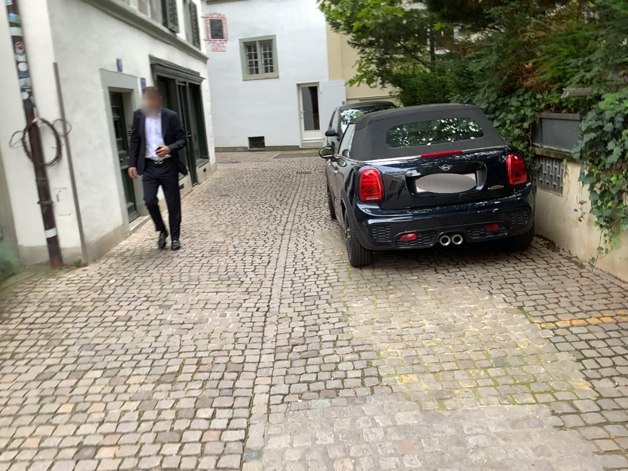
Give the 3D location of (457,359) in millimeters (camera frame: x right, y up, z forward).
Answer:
(812, -704, 3125)

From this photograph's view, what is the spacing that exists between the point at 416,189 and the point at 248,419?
2.62 m

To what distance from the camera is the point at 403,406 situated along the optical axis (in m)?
2.71

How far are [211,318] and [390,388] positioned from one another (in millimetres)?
1692

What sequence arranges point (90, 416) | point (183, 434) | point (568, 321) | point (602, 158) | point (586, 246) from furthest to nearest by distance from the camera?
point (586, 246) → point (602, 158) → point (568, 321) → point (90, 416) → point (183, 434)

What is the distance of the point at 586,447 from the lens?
7.50ft

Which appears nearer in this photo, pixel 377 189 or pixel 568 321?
pixel 568 321

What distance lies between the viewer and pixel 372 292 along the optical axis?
171 inches

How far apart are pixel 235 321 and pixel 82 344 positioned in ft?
3.49

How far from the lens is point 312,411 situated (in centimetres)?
275

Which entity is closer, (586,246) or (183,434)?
(183,434)

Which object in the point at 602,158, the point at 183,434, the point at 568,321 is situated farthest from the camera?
the point at 602,158

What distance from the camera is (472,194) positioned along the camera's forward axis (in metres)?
4.75

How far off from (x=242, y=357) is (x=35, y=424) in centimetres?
119

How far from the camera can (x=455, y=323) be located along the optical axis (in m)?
3.61

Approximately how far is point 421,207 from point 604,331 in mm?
1786

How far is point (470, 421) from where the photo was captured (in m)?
2.53

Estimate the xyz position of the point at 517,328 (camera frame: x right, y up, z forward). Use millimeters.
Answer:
(1258, -579, 3434)

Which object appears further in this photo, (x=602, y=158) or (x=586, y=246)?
(x=586, y=246)

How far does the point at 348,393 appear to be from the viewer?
2.89 m

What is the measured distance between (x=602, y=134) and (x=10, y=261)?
472cm

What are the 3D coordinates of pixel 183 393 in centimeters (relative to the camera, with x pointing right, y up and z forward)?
(-72, -88, 303)

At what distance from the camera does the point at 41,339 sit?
3.89m
